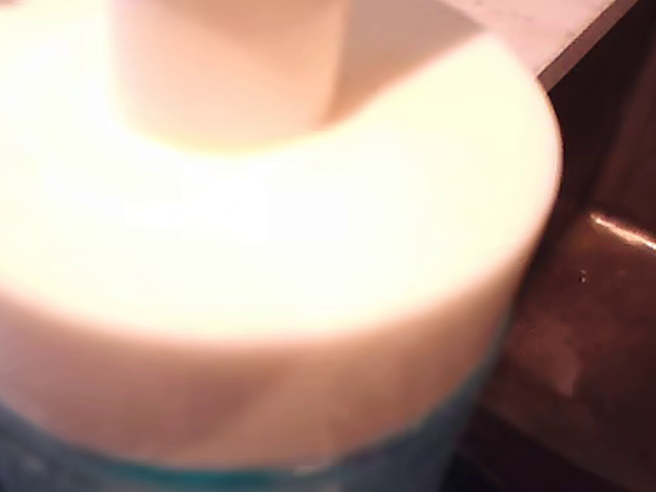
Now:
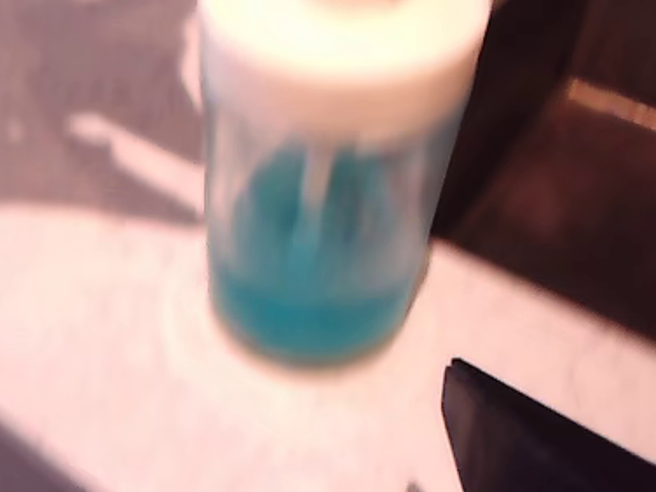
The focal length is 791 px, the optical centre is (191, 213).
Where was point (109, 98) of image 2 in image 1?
out of view
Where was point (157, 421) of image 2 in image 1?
out of view
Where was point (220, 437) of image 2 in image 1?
out of view
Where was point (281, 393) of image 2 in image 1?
out of view
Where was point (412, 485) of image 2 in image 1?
out of view
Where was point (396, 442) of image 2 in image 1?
out of view
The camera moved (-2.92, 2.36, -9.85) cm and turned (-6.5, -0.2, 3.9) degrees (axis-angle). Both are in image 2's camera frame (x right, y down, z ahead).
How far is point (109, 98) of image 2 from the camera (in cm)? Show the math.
In image 1: out of view, so can't triangulate
Depth by eye ≈ 33.5 cm
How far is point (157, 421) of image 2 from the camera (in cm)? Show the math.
In image 1: out of view, so can't triangulate
Depth by eye ≈ 23.2 cm
